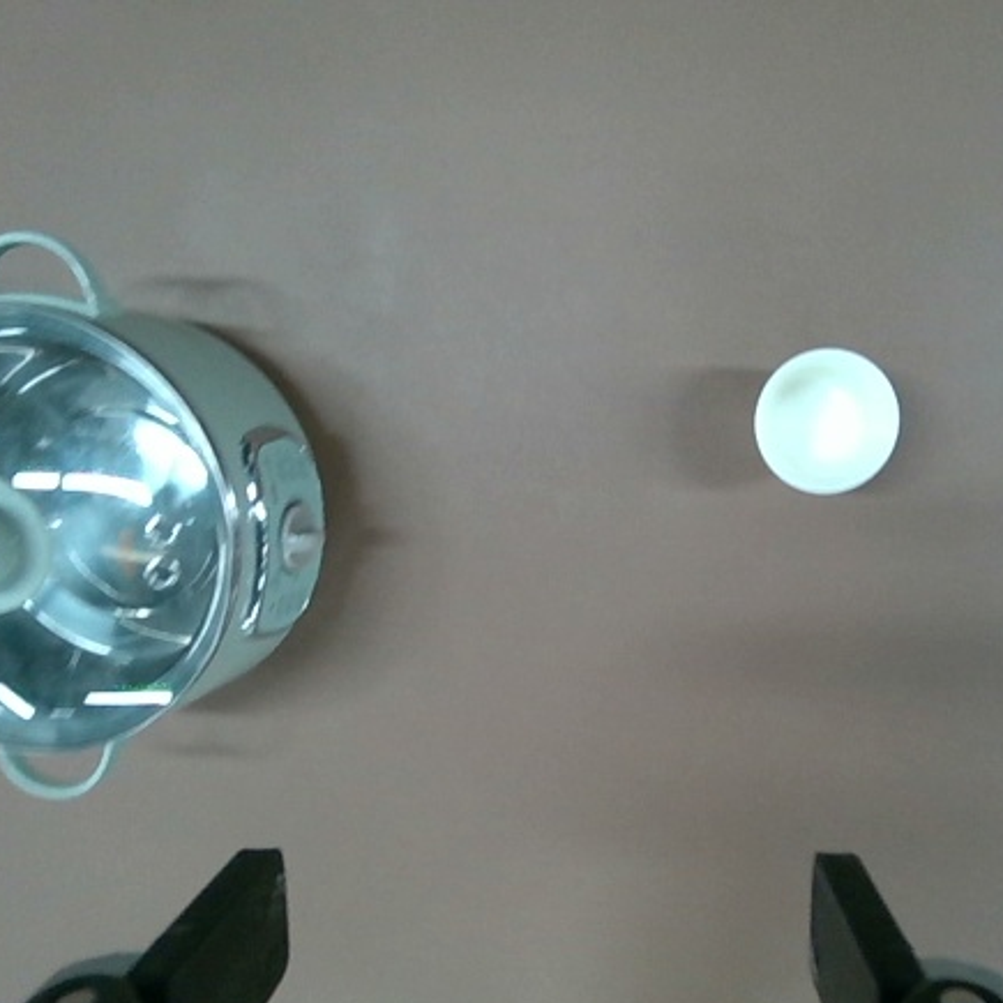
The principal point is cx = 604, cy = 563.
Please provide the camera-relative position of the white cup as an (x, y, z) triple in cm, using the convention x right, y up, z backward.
(12.5, 8.8, -49.4)
